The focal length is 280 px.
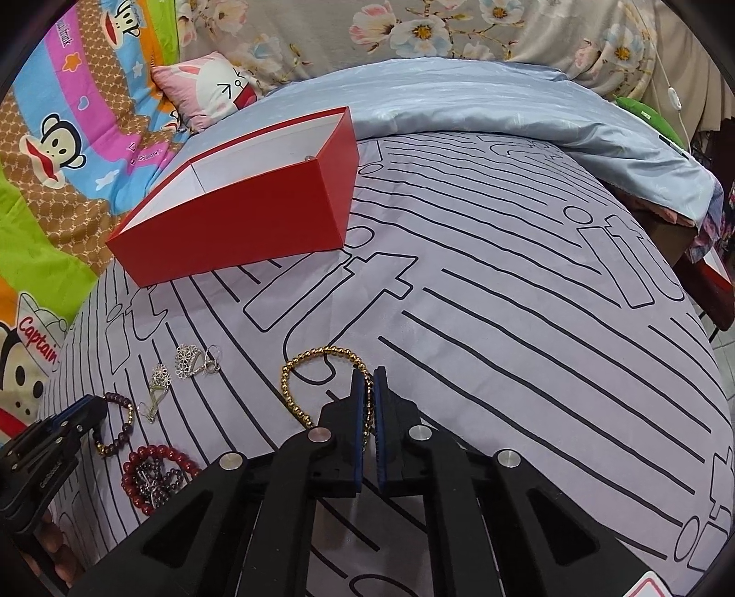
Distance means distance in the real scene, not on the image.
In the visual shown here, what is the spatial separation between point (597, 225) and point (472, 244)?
114 mm

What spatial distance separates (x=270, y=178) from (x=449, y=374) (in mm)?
144

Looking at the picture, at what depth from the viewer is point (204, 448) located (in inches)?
4.68

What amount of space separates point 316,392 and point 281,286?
8.0 cm

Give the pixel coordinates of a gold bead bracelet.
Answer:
(291, 366)

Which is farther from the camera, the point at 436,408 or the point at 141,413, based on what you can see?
the point at 141,413

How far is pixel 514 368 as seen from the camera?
0.12 meters

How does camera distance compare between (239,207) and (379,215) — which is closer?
(239,207)

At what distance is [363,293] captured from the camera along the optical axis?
162 millimetres

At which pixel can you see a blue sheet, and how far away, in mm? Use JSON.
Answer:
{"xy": [504, 110], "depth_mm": 288}

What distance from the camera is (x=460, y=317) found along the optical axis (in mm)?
139

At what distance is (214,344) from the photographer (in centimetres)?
16.0

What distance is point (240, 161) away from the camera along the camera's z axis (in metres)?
0.30

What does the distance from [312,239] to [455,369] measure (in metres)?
0.12

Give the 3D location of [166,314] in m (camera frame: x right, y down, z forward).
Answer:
(-0.164, 0.004, 0.188)

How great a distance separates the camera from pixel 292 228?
178mm

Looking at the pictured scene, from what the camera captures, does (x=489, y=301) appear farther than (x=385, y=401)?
Yes

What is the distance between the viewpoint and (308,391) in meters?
0.13

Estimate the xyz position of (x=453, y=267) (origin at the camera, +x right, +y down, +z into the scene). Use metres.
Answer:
(0.050, -0.025, 0.162)
